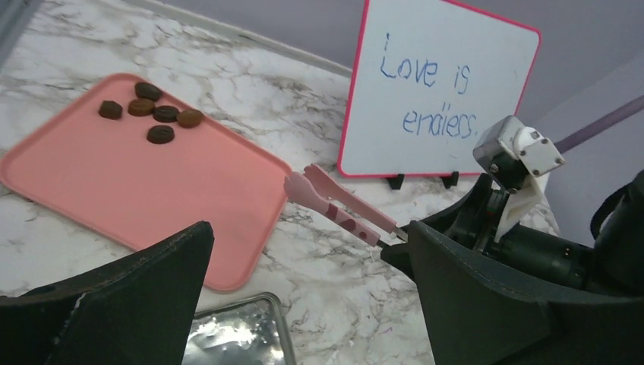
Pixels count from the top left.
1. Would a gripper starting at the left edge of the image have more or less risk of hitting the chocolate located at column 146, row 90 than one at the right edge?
More
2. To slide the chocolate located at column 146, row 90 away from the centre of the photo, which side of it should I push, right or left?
Right
